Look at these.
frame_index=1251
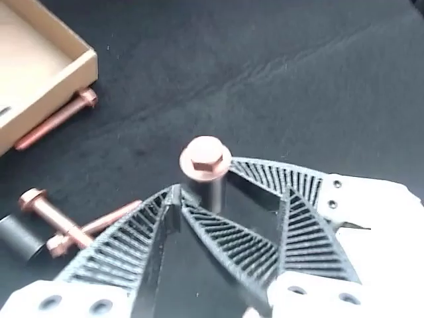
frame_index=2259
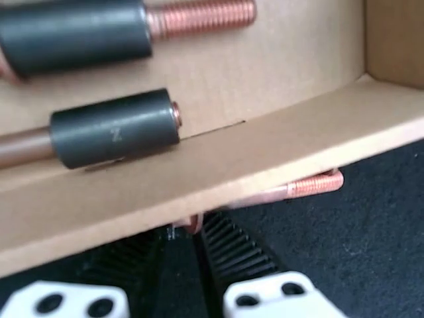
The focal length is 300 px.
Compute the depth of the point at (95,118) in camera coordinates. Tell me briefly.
Roughly 0.100 metres from the viewpoint.
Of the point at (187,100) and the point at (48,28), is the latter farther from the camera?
No.
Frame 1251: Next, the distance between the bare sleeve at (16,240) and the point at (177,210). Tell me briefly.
Approximately 0.154 metres.
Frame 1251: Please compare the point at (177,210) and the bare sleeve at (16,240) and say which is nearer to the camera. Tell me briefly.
Pretty sure it's the point at (177,210).
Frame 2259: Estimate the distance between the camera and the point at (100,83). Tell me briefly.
The camera is 0.110 metres from the point at (100,83).
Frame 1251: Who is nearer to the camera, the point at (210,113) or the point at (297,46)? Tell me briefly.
Going with the point at (210,113).
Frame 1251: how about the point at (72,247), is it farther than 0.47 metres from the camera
No.
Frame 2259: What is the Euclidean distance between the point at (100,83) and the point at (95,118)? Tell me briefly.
0.018 metres
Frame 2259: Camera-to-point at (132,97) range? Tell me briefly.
Its depth is about 0.105 metres.
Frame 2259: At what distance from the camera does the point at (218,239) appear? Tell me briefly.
Looks like 0.095 metres.
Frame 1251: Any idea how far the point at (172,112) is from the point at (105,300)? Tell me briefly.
approx 0.244 metres
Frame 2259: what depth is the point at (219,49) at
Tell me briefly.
The point at (219,49) sits about 0.115 metres away.
